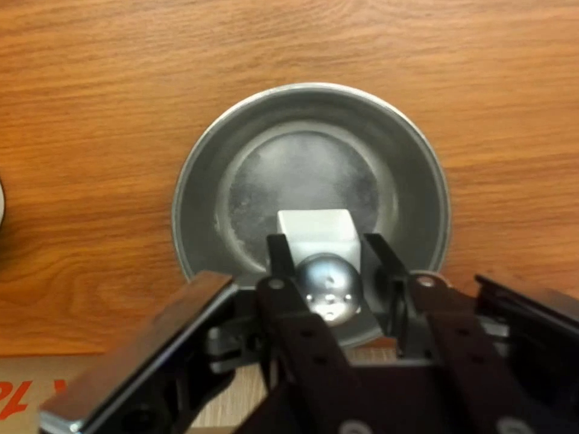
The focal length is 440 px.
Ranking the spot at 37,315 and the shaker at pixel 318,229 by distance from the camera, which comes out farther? the spot at 37,315
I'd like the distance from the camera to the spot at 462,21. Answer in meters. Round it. 0.23 meters
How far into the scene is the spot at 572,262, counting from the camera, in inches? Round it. 10 inches
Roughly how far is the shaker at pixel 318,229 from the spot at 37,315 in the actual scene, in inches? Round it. 8 inches
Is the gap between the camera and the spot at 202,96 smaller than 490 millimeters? yes
